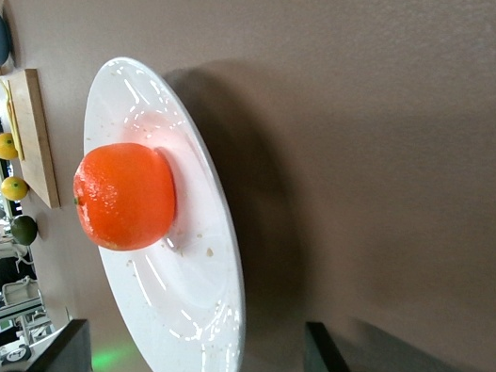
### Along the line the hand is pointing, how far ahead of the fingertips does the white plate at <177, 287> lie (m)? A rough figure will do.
approx. 0.11 metres

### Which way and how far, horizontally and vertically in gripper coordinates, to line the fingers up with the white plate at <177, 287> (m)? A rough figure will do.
left 0.02 metres and down 0.02 metres

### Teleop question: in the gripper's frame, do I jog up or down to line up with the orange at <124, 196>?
up

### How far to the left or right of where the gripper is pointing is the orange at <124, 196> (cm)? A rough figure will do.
left 5 centimetres

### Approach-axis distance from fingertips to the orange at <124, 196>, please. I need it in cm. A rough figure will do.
approx. 6 centimetres

